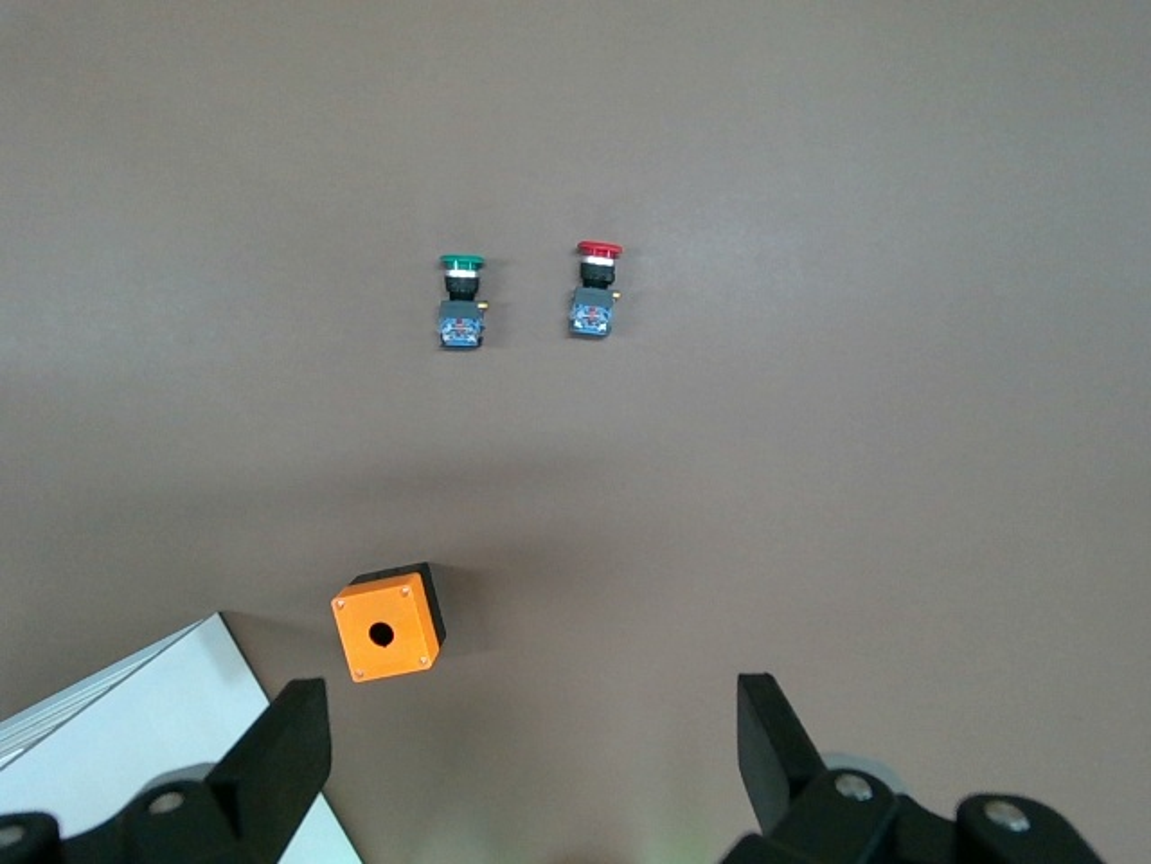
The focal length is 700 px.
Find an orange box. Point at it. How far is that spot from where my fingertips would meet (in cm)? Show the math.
Where the fingertips would meet: at (533, 688), depth ≈ 16.4 cm
Orange box: at (389, 621), depth ≈ 59.5 cm
Ahead = object depth - fingertip depth = 59.5 - 16.4 = 43.1 cm
Right of the fingertips ≈ -15.2 cm
Down from the fingertips ≈ 10.0 cm
Straight-line distance = √(ahead² + right² + down²) = √(43.1² + (-15.2)² + 10.0²) = 46.8 cm
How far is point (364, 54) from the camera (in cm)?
59.1
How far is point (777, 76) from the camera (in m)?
0.58
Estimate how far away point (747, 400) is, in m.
0.62
